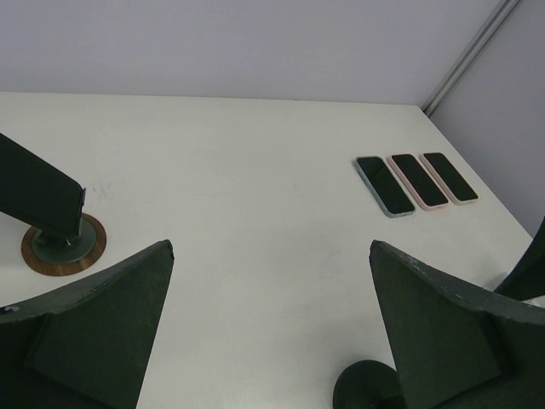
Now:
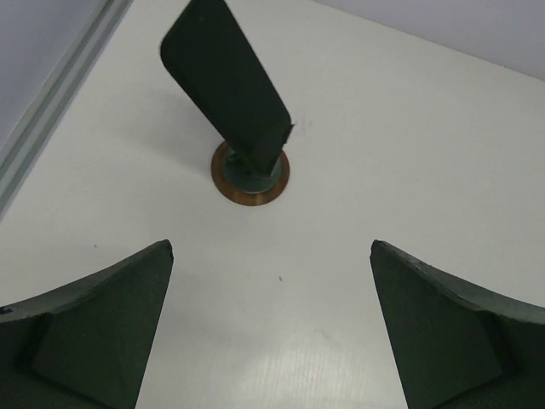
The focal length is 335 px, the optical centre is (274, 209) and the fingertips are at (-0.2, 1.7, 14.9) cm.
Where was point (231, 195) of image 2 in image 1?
[54, 271]
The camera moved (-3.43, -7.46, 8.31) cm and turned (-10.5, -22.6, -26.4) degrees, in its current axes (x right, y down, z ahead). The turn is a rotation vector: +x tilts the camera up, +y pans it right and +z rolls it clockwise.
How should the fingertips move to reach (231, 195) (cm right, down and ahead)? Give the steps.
In image 1: (54, 271)
Lens distortion: small
With the camera's turn undone = (54, 271) rotated by (10.5, 22.6, 26.4) degrees = (216, 144)
Disparity in y = 144 - 195 = -51 px
Pixels from centre = 144 - 209 = -65 px
Depth = (focal length * move down - pixels from centre * move ahead) / disparity = (335 * (-7.46) - (-65) * 8.31) / (-51) = (-2499.1 - (-540.15)) / (-51) = -1958.95 / (-51) = 38.4 cm
Right of the camera = (x - centre x) * depth / focal length = (231 - 274) * 38.4 / 335 = -4.9 cm
Down from the camera = (y - centre y) * depth / focal length = (195 - 209) * 38.4 / 335 = -1.6 cm
From the fingertips = (right, down, depth) - fingertips = (-4.9, -1.6, 38.4) - (-0.2, 1.7, 14.9) = (-4.7, -3.3, 23.5) cm
Between the fingers? no
